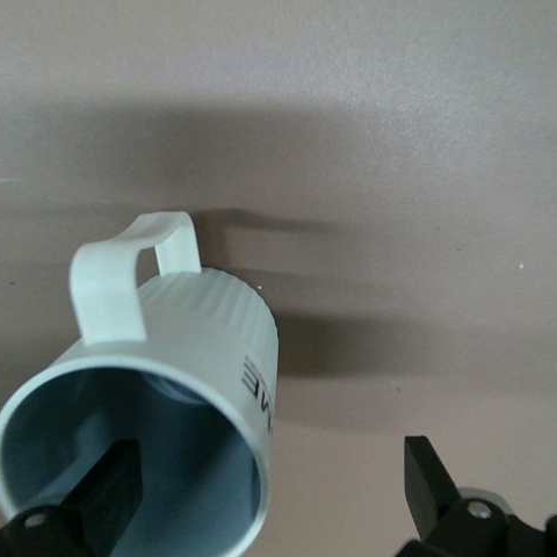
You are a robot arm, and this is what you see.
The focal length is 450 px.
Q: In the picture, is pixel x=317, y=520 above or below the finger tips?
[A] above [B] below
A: [B]
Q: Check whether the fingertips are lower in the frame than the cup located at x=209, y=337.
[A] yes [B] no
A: [A]
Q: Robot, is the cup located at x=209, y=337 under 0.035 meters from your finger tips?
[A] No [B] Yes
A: [A]
